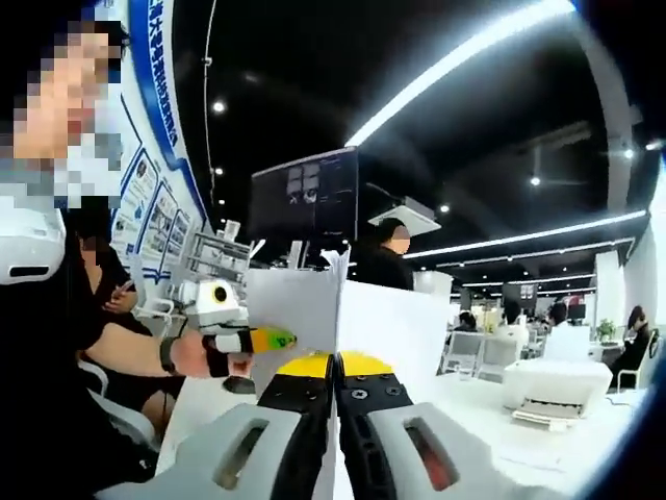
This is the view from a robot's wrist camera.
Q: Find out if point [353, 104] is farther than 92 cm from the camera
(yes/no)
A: Yes
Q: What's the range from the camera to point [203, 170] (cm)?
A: Around 334.3 cm
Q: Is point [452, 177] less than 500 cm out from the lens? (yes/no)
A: Yes
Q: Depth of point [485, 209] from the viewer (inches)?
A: Around 117.5 in
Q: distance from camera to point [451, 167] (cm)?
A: Around 243.2 cm
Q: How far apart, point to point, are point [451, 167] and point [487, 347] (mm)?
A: Around 2237 mm
